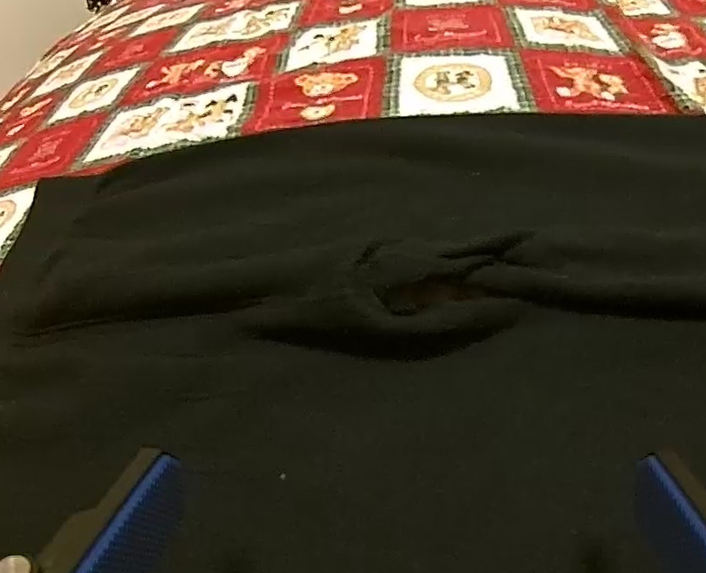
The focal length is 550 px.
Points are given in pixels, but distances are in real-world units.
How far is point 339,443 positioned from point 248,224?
0.11 meters

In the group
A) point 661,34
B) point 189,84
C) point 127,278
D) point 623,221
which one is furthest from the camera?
point 189,84

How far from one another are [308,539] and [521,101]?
0.27m

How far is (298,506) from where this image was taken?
15.4cm

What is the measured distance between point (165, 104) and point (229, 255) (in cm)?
27.0

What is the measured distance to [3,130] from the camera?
0.51m

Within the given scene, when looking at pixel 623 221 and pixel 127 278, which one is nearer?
pixel 623 221

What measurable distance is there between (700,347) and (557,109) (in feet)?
0.61

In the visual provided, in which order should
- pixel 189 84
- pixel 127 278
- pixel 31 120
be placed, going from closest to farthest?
pixel 127 278, pixel 189 84, pixel 31 120

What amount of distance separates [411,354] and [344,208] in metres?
0.08

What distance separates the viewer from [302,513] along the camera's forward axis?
5.99 inches

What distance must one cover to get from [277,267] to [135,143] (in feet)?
0.84

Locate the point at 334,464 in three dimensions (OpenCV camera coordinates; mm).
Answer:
(-6, 55, 162)

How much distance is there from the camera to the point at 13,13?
54.78 inches

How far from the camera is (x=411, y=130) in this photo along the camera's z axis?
276 millimetres

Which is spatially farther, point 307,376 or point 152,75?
point 152,75

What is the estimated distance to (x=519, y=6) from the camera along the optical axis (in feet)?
1.40

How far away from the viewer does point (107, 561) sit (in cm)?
7.4

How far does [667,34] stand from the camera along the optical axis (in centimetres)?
35.6

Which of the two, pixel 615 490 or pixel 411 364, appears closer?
pixel 615 490

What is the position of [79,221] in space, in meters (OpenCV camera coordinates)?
(-0.155, -0.037, 0.278)

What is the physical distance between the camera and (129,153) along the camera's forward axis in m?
0.38

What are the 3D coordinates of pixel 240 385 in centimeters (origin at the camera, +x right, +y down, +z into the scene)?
(-4.1, 3.5, 19.1)
